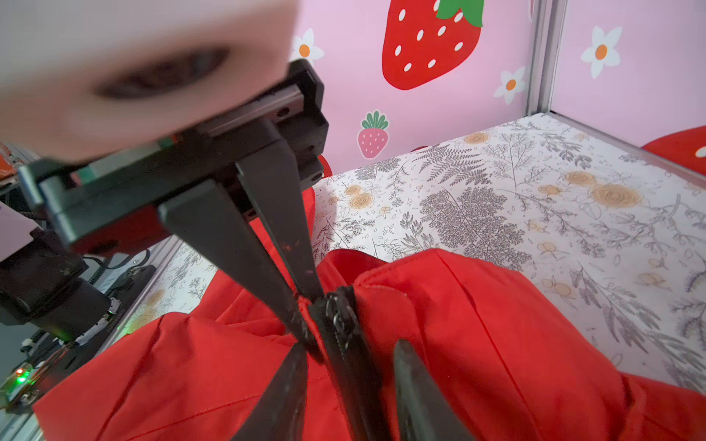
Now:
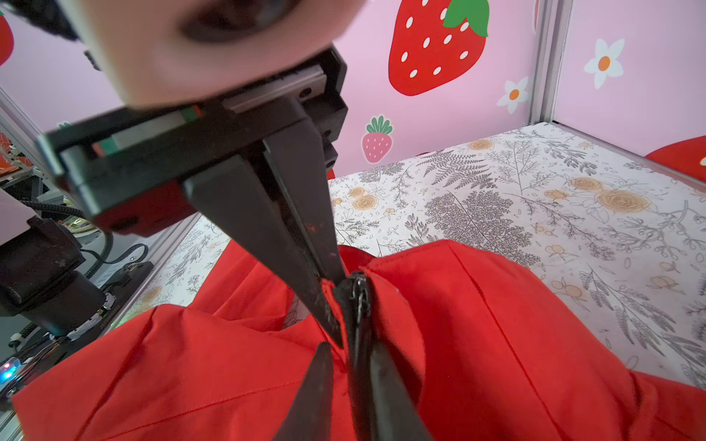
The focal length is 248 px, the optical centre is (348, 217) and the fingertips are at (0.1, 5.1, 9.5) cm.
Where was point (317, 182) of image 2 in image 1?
[292, 200]
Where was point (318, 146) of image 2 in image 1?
[293, 166]
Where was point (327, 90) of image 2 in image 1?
[306, 108]
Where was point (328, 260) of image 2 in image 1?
[304, 277]
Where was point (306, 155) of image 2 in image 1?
[280, 176]
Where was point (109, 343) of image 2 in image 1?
[120, 351]
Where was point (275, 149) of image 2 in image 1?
[249, 171]
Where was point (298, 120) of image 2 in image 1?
[272, 142]
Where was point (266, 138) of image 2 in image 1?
[239, 161]
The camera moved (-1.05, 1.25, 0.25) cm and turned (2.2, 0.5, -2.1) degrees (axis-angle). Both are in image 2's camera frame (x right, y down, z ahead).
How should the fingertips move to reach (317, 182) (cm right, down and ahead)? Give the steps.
Match in image 1: (292, 200)
Lens distortion: small
With the camera's turn undone = (292, 200) rotated by (-2.2, -0.5, 2.1) degrees = (290, 207)
Parallax in x = 290 − 317 = -27 px
Pixels from centre = 290 − 348 = -58 px
Depth = (focal length × move right − pixels from centre × move ahead) / parallax = (248 × (-1.05) − (-58) × 0.25) / (-27) = (-260.4 − (-14.5)) / (-27) = -245.9 / (-27) = 9.1 cm
Right of the camera = (x − centre x) × depth / focal length = (317 − 348) × 9.1 / 248 = -1.1 cm
Down from the camera = (y − centre y) × depth / focal length = (182 − 217) × 9.1 / 248 = -1.3 cm
From the fingertips = (right, down, depth) − fingertips = (-1.1, -1.3, 9.1) − (0.1, 5.1, 9.5) = (-1.2, -6.4, -0.4) cm
Would closing now pinch that exact spot? no
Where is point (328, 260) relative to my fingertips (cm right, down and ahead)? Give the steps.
Match in image 1: (304, 277)
Lens distortion: small
With the camera's turn undone = (304, 277) rotated by (-2.2, -0.5, 2.1) degrees = (299, 286)
Parallax in x = 299 − 328 = -29 px
Pixels from centre = 299 − 348 = -49 px
Depth = (focal length × move right − pixels from centre × move ahead) / parallax = (248 × (-1.05) − (-49) × 0.25) / (-29) = (-260.4 − (-12.25)) / (-29) = -248.15 / (-29) = 8.6 cm
Right of the camera = (x − centre x) × depth / focal length = (328 − 348) × 8.6 / 248 = -0.7 cm
Down from the camera = (y − centre y) × depth / focal length = (260 − 217) × 8.6 / 248 = 1.5 cm
From the fingertips = (right, down, depth) − fingertips = (-0.7, 1.5, 8.6) − (0.1, 5.1, 9.5) = (-0.8, -3.6, -0.9) cm
Would closing now pinch that exact spot? no
